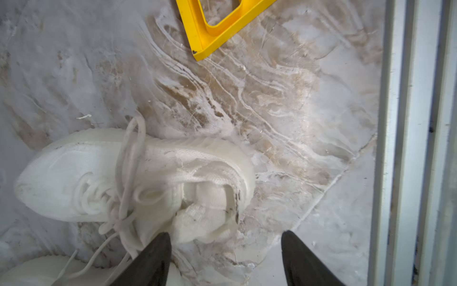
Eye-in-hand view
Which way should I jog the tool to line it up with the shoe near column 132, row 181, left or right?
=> Left.
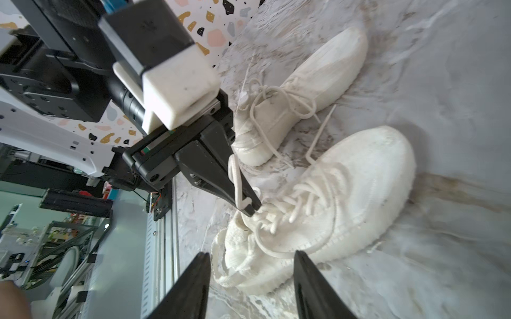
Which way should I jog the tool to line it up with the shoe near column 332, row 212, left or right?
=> Right.
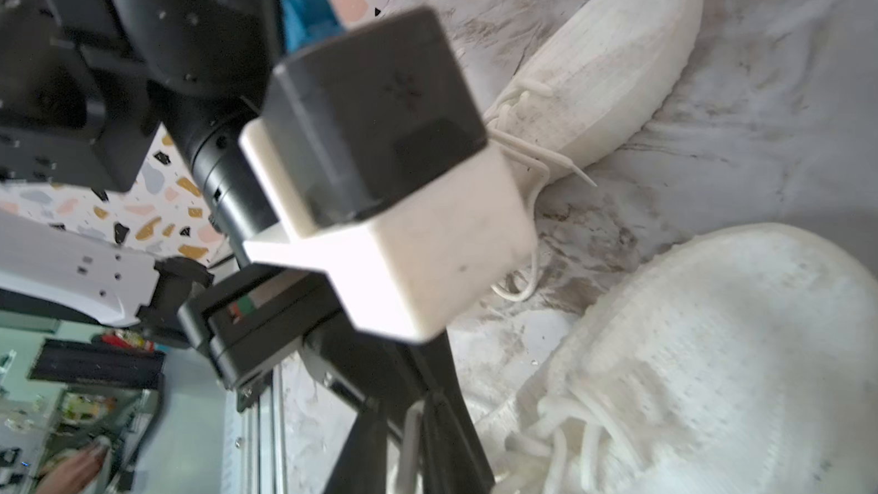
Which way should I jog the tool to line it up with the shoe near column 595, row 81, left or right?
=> Right.
